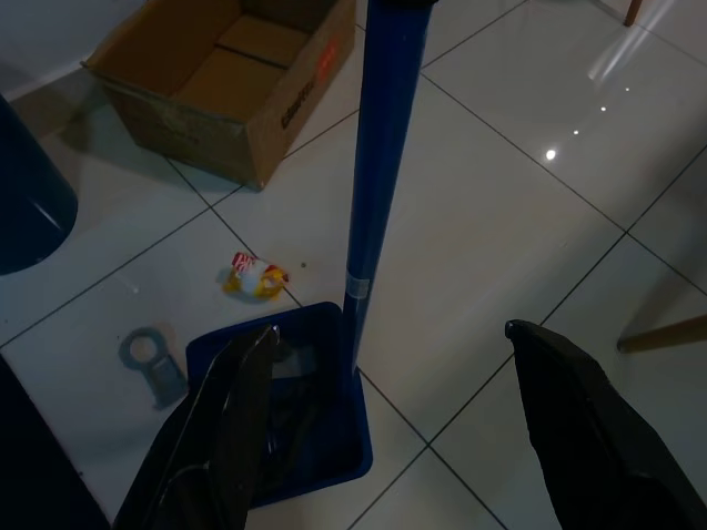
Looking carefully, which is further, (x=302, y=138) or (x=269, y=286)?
(x=302, y=138)

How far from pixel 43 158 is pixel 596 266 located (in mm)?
1014

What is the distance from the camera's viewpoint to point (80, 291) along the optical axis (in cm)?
78.3

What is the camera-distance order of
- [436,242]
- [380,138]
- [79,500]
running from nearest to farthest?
[380,138] → [79,500] → [436,242]

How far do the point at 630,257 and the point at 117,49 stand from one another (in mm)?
1026

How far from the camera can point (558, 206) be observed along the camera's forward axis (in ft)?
2.97

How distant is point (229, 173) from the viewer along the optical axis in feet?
2.82

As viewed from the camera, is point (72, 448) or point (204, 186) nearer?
point (72, 448)

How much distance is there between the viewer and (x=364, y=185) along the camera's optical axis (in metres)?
0.18

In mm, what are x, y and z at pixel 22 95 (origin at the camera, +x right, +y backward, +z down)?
(-617, -827, -316)

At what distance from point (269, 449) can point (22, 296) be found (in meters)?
0.51

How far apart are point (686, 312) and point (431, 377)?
509mm

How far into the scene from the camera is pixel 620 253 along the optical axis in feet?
2.86

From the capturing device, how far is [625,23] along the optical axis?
3.747ft

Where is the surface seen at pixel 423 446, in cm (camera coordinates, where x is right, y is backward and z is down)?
(11.0, -70.8, 28.7)

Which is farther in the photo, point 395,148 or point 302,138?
point 302,138

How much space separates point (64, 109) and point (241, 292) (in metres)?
0.54

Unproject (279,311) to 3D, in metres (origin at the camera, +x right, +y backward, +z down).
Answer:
(-0.130, -0.780, 0.080)

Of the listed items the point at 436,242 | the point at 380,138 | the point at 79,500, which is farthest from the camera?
the point at 436,242

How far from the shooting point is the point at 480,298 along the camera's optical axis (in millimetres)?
816

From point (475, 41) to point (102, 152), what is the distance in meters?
0.89

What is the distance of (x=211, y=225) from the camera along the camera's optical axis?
844mm

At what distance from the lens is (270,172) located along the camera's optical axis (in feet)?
2.88
